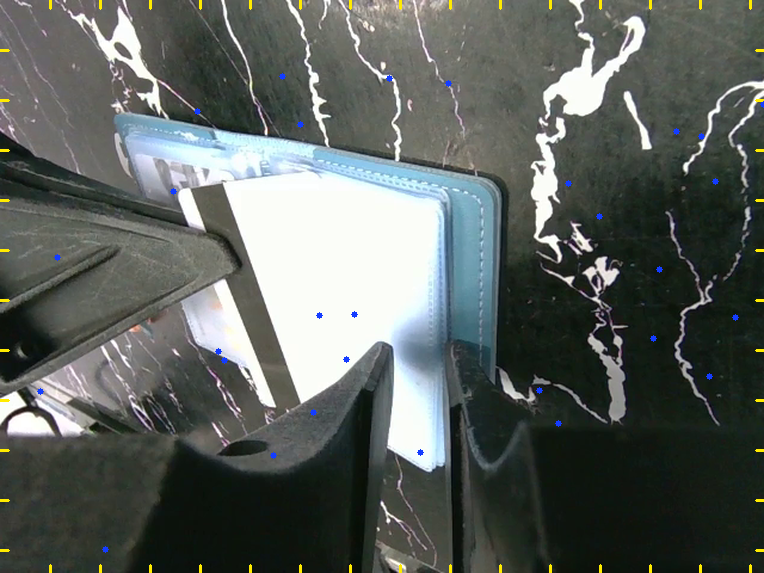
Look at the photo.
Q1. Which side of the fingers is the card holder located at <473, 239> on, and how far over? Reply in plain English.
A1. 0.016 meters to the right to line up with the card holder located at <473, 239>.

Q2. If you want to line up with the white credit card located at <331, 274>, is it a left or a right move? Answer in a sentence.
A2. I'd say left.

